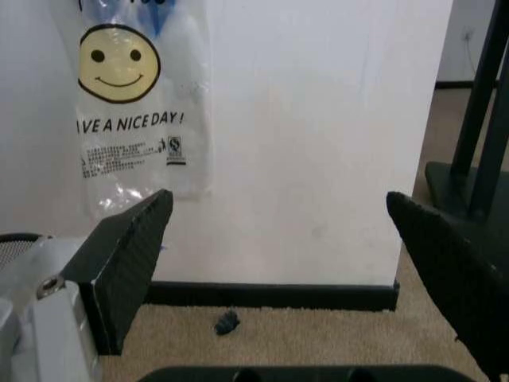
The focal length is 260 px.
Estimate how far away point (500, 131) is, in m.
0.713
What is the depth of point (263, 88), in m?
0.444
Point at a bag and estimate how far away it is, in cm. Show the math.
Location: (138, 53)
Endpoints: (75, 108), (209, 83)
Size in pixels = √((209 - 75)² + (108 - 83)²) = 136 px
Physical size ≈ 21.0 cm
Distance from the camera = focal length × physical size / size in pixels = 260 × 21.0 / 136 = 40.1 cm
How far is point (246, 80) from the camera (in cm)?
44.1
